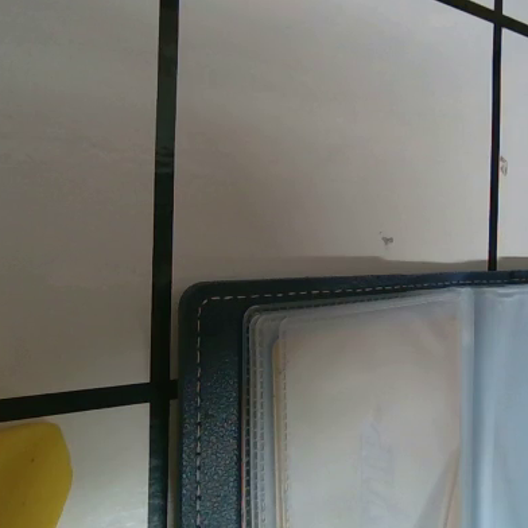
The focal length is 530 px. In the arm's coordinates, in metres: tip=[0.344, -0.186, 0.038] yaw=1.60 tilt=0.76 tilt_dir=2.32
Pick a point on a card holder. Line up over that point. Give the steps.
Card holder: pixel (217, 442)
Going straight down, the gripper lands at: (275, 423)
Offset right in the image ≈ -0.011 m
Offset up in the image ≈ -0.003 m
Image right, in the arm's axes = (cos(yaw), sin(yaw)) = (cos(1.60), sin(1.60)) = (-0.029, 1.000)
Image up, in the arm's axes = (-sin(yaw), cos(yaw)) = (-1.000, -0.029)
Move = offset right × image right + offset up × image up = -0.011 × (-0.029, 1.000) + (-0.003) × (-1.000, -0.029) = (0.003, -0.011) m
New position = tip + move = (0.344, -0.186) + (0.003, -0.011) = (0.347, -0.197) m
Length of the move = √(0.003² + (-0.011)²) = 0.011 m
Lined up to begin with (within 0.02 m)? 0.011 < 0.02, so yes
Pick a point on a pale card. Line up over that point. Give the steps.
Pale card: pixel (365, 442)
Going straight down, the gripper lands at: (275, 423)
Offset right in the image ≈ 0.024 m
Offset up in the image ≈ -0.008 m
Image right, in the arm's axes = (cos(yaw), sin(yaw)) = (cos(1.60), sin(1.60)) = (-0.029, 1.000)
Image up, in the arm's axes = (-sin(yaw), cos(yaw)) = (-1.000, -0.029)
Move = offset right × image right + offset up × image up = 0.024 × (-0.029, 1.000) + (-0.008) × (-1.000, -0.029) = (0.007, 0.024) m
New position = tip + move = (0.344, -0.186) + (0.007, 0.024) = (0.351, -0.162) m
Length of the move = √(0.007² + 0.024²) = 0.025 m
Lined up to begin with (within 0.02 m)? 0.025 ≥ 0.02, so no
